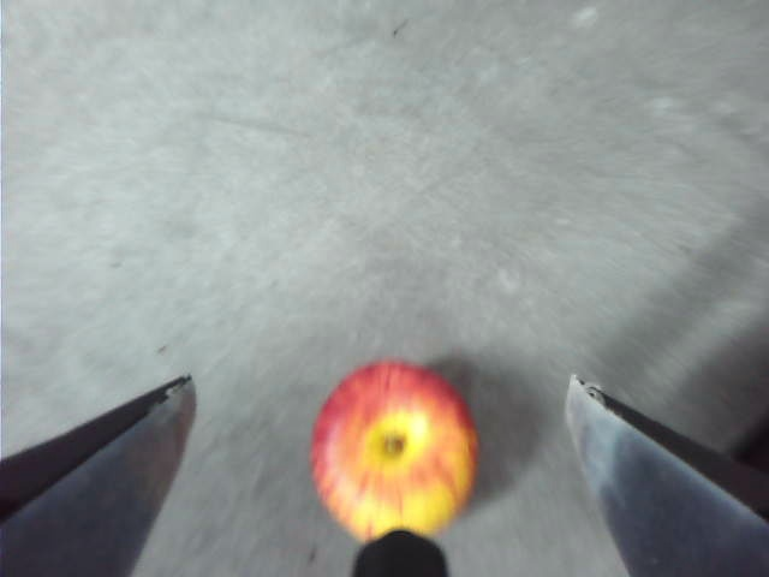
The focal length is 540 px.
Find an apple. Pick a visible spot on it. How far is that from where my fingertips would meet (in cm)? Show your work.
Where the fingertips would meet: pixel (393, 391), depth ≈ 13.4 cm
Apple: pixel (393, 456), depth ≈ 20.7 cm
Ahead = object depth - fingertip depth = 20.7 - 13.4 = 7.3 cm
Right of the fingertips ≈ 0.0 cm
Down from the fingertips ≈ 3.9 cm
Straight-line distance = √(ahead² + right² + down²) = √(7.3² + 0.0² + 3.9²) = 8.3 cm
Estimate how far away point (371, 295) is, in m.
0.300
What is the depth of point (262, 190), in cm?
34.2
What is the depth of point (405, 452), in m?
0.207
